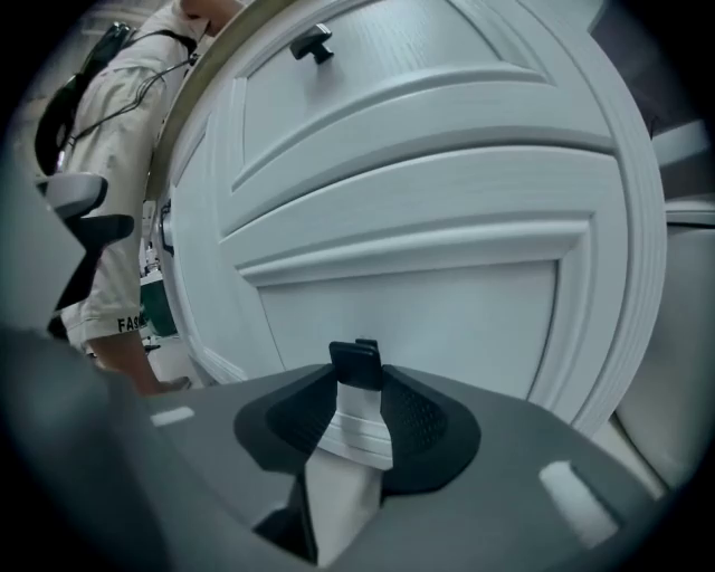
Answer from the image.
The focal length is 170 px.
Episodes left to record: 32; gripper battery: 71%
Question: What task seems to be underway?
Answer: Gripping a cabinet knob to open it

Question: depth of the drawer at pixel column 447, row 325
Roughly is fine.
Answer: 0.07 meters

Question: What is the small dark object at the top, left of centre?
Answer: It is a black knob on a white cabinet front.

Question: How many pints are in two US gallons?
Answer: 16 pints

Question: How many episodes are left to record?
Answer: There are 32 episodes left to record.

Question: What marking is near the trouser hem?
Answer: There are dark capital letters starting with "FA" near the hem.

